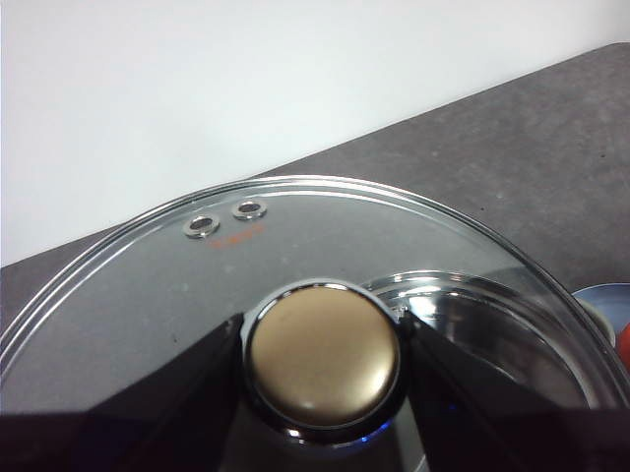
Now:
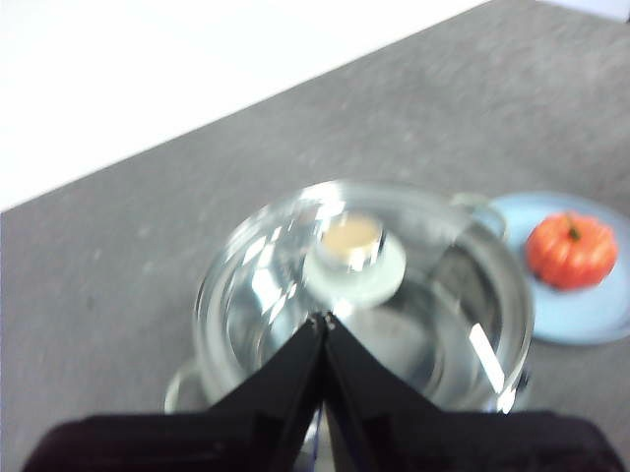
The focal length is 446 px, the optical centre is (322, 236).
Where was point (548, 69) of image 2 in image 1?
out of view
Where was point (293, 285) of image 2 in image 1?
hidden
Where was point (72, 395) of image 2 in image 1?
hidden
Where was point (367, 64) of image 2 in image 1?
[462, 109]
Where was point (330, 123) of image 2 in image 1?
[418, 171]
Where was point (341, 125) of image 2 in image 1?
[429, 174]
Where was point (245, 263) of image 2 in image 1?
hidden
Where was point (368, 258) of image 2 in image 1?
hidden
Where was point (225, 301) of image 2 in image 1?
hidden
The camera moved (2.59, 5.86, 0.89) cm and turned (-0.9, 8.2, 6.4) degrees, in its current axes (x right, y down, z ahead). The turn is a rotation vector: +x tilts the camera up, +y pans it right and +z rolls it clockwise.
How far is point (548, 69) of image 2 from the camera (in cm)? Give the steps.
In image 1: out of view, so can't triangulate
Depth: about 77.4 cm
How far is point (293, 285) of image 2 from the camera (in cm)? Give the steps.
In image 1: hidden, so can't triangulate
Depth: about 41.9 cm
